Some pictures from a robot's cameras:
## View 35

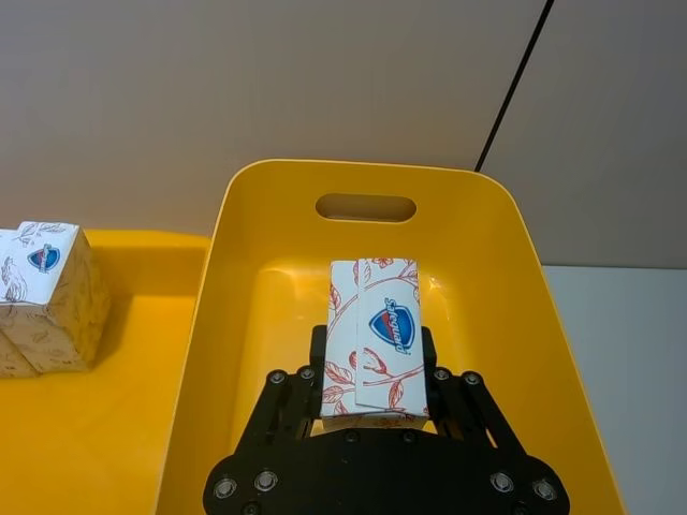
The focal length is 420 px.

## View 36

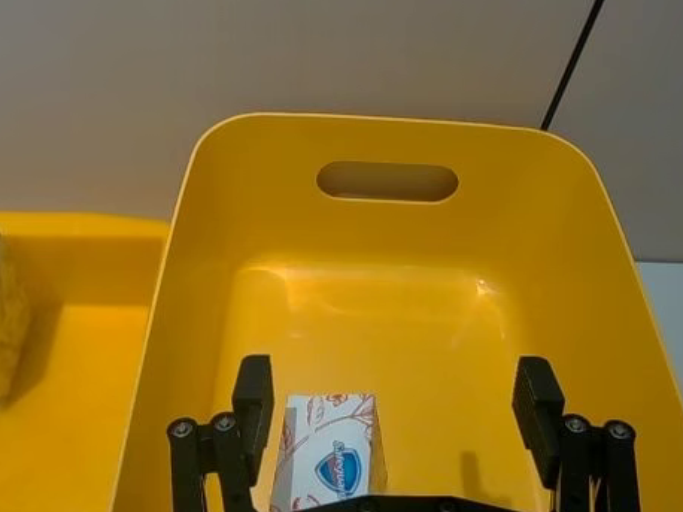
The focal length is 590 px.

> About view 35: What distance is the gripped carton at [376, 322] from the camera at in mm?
150
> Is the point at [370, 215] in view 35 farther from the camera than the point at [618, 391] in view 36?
yes
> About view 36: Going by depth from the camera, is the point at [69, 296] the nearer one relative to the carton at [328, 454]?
no
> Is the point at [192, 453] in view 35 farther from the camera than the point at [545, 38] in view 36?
no
